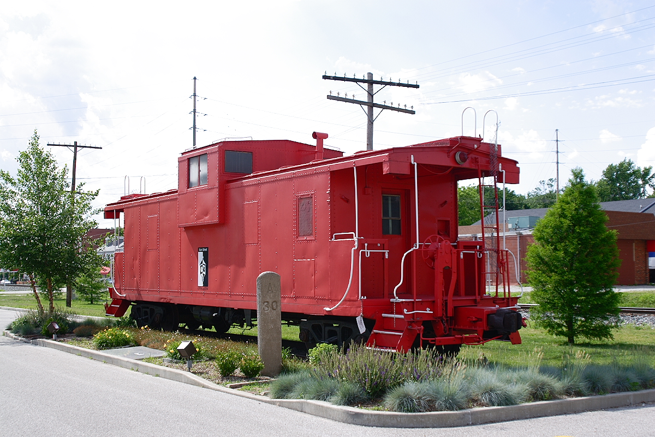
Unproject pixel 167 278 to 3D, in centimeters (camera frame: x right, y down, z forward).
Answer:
(-428, 160, 1509)

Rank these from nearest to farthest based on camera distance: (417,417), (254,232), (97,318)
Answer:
(417,417), (254,232), (97,318)

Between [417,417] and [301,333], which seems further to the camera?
[301,333]

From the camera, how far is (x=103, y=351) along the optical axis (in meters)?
12.4

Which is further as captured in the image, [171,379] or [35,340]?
[35,340]

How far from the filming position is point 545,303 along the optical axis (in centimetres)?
1410

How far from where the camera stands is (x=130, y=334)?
44.9 ft

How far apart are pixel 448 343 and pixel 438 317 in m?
0.45

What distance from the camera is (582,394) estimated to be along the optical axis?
757 centimetres

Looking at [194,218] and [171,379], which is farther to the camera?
[194,218]

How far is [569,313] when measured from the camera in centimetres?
1376

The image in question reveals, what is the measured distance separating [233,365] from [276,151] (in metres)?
5.87

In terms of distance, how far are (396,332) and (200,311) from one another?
6.77 m

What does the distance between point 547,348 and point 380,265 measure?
18.4ft

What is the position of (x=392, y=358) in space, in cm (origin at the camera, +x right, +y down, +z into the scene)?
(106, 227, 915)

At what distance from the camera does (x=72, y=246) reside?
1761 centimetres

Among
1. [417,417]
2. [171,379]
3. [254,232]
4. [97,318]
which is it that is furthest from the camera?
[97,318]

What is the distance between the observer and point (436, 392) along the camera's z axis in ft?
22.7

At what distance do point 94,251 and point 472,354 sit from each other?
12.9 m

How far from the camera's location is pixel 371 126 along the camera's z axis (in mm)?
20828

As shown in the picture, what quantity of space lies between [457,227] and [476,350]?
8.32ft

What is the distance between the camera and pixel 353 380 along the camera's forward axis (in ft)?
24.1

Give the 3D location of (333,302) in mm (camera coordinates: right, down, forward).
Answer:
(109, 1461, 9812)
